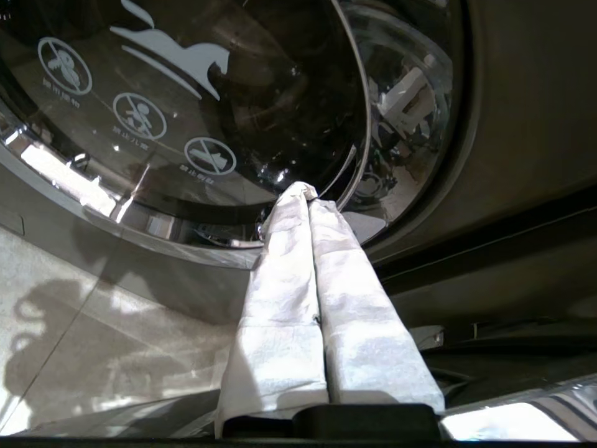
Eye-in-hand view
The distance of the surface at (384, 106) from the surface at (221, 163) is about 199mm.
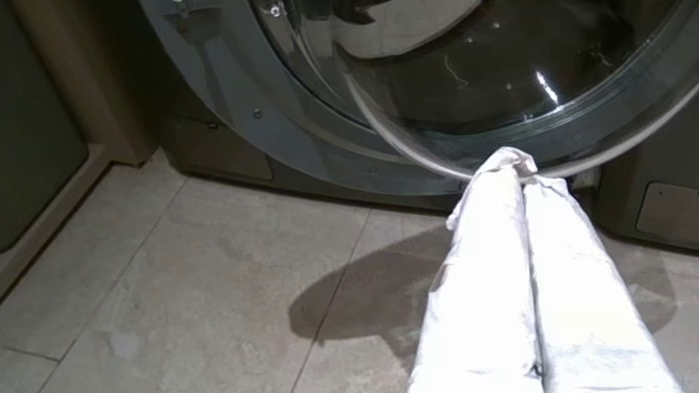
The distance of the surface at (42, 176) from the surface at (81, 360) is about 314mm.
